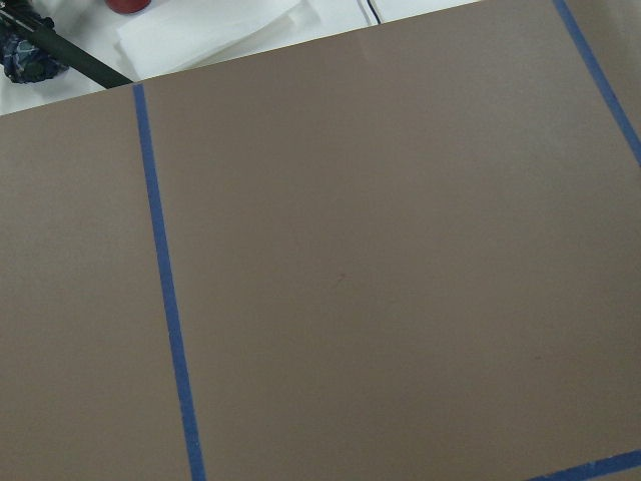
> what depth is the point at <525, 281> at
[m] Number only.
0.359
> distance from camera to the point at <326, 64>? [m] Number only.
0.426
> Could you estimate how far the point at <347, 360> is from the camera? [m] Number only.
0.350
> In three-dimensional space, how far apart are the point at <326, 64> and the point at <347, 360>? [m] Number only.
0.263
> If I'm looking through this camera, how far away is the point at <489, 203>? [m] Number only.
0.379
> Let me know the depth of the point at <591, 315>. [m] Number only.
0.349
> What's the camera's distance to the point at <103, 197>? [m] Number only.
0.399
